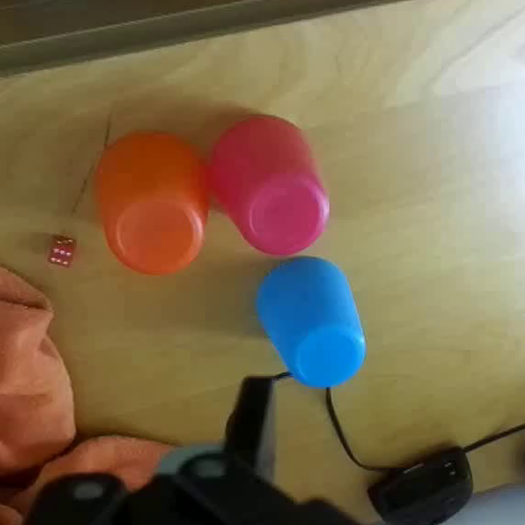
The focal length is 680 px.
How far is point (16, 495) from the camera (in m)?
0.533
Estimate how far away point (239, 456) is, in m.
0.123
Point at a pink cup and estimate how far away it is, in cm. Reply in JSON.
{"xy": [272, 188], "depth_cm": 39.0}
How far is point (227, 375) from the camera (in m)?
0.562
